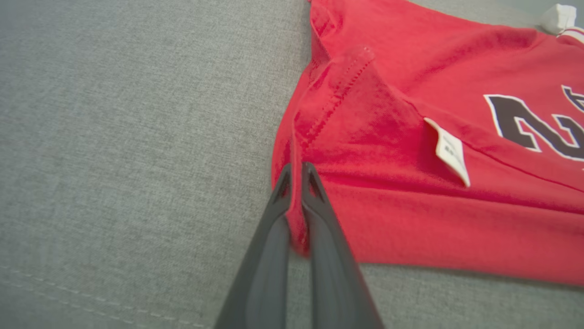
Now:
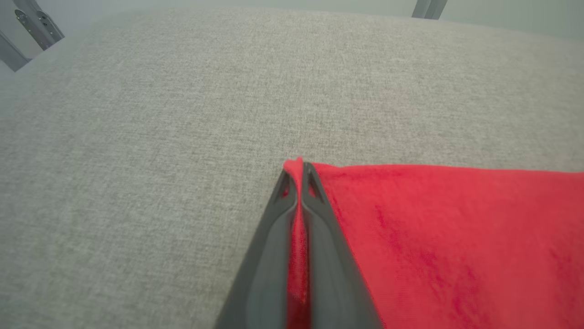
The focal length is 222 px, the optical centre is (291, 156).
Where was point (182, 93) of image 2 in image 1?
out of view
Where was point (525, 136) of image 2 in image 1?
[452, 12]
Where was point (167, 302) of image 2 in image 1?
[261, 20]
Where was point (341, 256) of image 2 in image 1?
on the gripper
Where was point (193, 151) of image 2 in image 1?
out of view
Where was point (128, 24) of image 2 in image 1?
out of view
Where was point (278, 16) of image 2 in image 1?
out of view
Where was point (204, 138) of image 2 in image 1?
out of view
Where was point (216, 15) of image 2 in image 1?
out of view
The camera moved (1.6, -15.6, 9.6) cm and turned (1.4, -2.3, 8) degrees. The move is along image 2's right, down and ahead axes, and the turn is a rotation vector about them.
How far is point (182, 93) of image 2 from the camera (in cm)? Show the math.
In image 1: out of view, so can't triangulate
Estimated depth ~ 15.0 cm
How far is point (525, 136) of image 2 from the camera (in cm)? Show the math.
In image 1: (452, 12)
Lens distortion: too large to triangulate
Estimated depth ~ 12.5 cm
